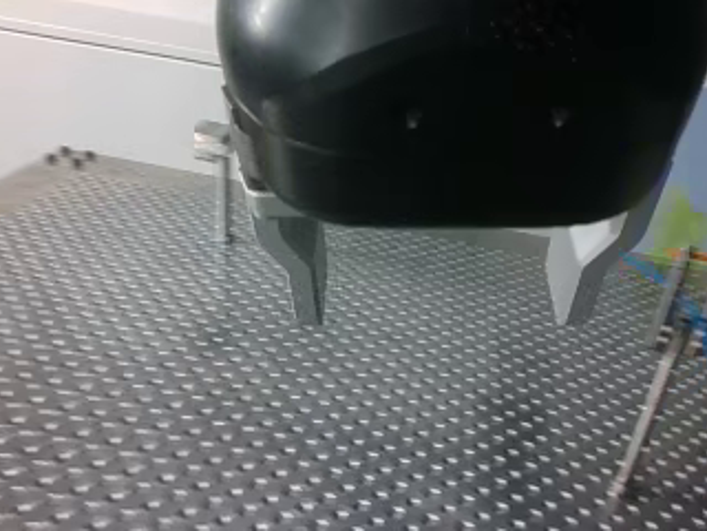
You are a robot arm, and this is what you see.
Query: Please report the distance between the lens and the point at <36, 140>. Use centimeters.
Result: 134.8 centimeters
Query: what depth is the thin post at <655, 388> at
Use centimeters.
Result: 37.7 centimeters
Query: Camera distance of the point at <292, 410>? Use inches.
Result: 17.5 inches
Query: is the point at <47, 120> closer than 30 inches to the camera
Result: no
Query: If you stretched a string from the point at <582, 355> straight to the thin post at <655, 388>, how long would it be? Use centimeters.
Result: 17.2 centimeters
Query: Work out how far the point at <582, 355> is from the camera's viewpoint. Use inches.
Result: 21.6 inches
